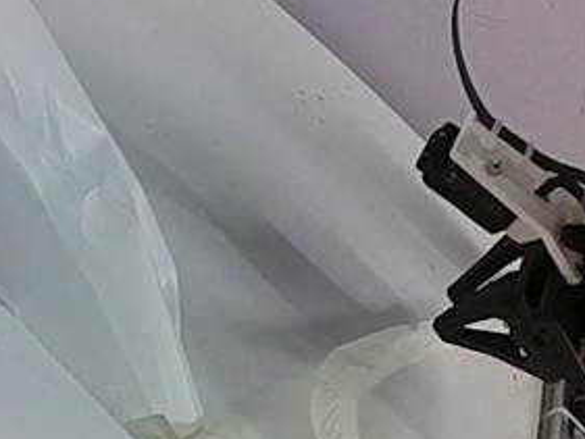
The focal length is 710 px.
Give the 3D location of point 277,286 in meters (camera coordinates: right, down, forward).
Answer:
(-0.008, 0.035, 0.375)

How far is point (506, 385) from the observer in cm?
48.0

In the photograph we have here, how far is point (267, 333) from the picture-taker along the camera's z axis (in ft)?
1.123

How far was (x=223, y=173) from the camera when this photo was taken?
417mm

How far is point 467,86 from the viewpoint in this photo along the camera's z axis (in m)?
0.718

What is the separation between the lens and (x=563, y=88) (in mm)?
695

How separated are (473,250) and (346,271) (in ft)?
0.685

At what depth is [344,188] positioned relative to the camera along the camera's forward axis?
51.6 centimetres

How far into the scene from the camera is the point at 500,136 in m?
0.345

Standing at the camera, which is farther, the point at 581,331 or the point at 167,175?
the point at 167,175

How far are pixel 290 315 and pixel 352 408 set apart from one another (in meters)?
0.058

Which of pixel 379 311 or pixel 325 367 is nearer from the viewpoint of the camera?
pixel 325 367

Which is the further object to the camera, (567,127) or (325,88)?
(567,127)

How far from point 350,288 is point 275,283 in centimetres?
6.5

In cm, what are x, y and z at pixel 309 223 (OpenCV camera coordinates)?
(1.0, 0.3, 44.5)

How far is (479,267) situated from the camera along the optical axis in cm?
40.5

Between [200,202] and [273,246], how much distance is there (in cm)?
4.9
